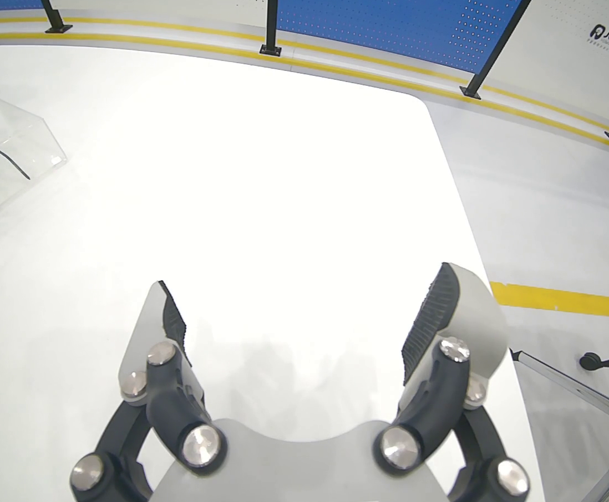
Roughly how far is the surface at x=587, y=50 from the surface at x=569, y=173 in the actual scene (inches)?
Best guess: 43.0 inches.

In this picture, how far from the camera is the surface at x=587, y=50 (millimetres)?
1700 millimetres from the camera.

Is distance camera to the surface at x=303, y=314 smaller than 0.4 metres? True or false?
True

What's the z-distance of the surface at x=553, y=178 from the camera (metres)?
It's 1.540 metres away.

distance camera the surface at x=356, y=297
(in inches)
Its depth is about 8.4 inches.

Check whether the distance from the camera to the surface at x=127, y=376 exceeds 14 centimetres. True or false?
False

